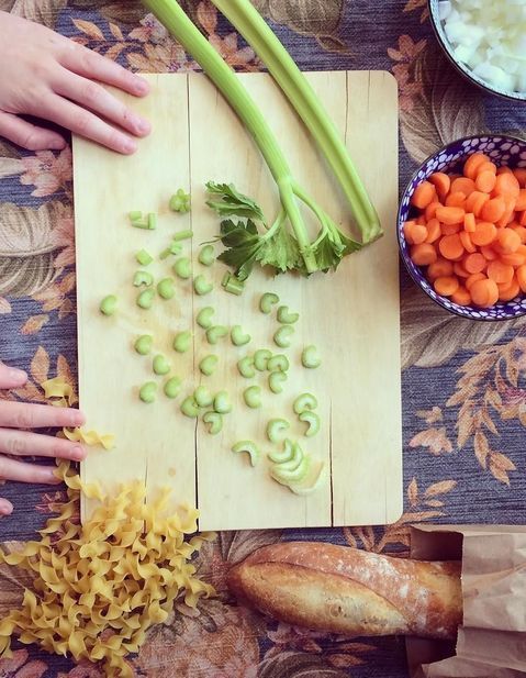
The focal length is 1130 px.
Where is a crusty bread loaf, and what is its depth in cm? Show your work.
Position in the image: (351, 590)
Edge pixels: (228, 575), (461, 606)
Size in pixels = sqrt((461 - 228)^2 + (606 - 575)^2) = 235 px
Physical size ≈ 18.9 cm
Distance from the camera = focal length * physical size / size in pixels = 1130 * 18.9 / 235 = 90.9 cm
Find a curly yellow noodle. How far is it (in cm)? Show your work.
Position in the image: (90, 437)
Edge pixels: (63, 432), (114, 442)
Size in pixels = sqrt((114 - 63)^2 + (442 - 432)^2) = 52 px
Physical size ≈ 4.3 cm
Distance from the camera = focal length * physical size / size in pixels = 1130 * 4.3 / 52 = 93.4 cm
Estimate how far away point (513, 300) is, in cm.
90.6
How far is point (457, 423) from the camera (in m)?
0.97
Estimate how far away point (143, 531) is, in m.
0.93
